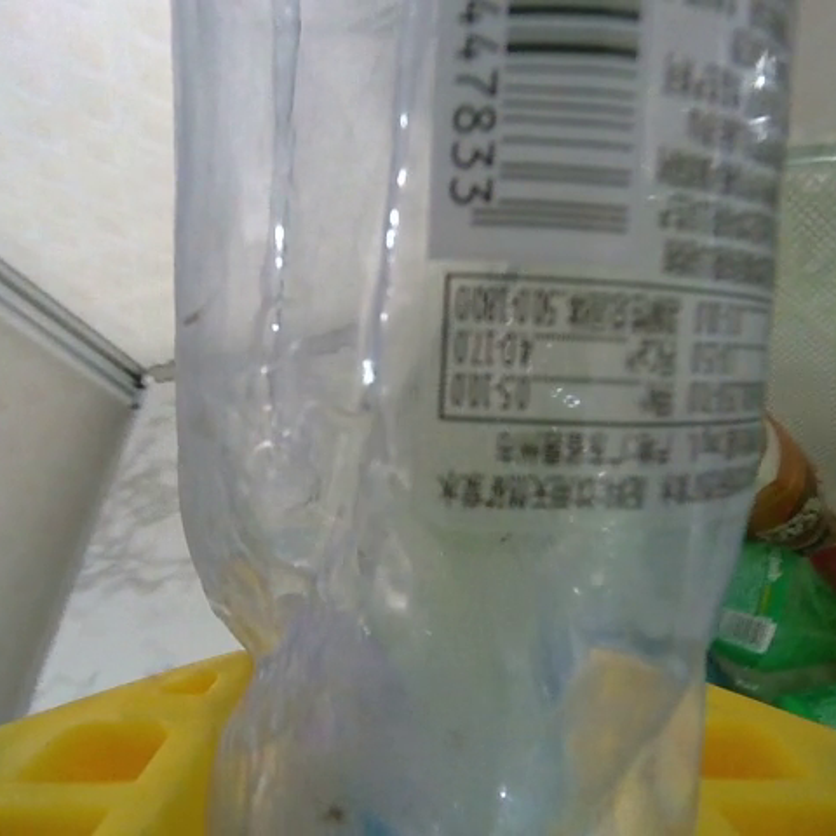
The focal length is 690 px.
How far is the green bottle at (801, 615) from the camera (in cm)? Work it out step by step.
Real span ≈ 5.0 cm
Opposite edges: (783, 670), (816, 572)
Apparent span = √((816 - 783)² + (670 - 572)²) = 103 px
Distance from the camera = focal length · real span / apparent span = 690 · 5.0 / 103 = 33.5 cm
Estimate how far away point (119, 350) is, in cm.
84.9
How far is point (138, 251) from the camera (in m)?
0.67
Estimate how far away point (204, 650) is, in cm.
59.5
